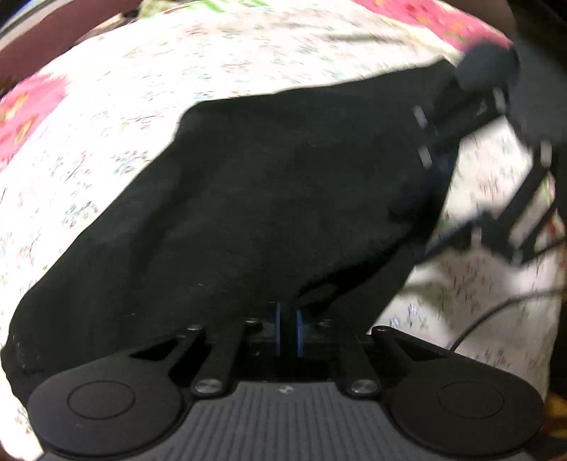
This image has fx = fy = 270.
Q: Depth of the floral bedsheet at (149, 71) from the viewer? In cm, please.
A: ~31.5 cm
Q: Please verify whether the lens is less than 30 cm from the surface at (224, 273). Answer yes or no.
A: yes
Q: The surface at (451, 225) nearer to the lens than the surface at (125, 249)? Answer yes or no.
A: no
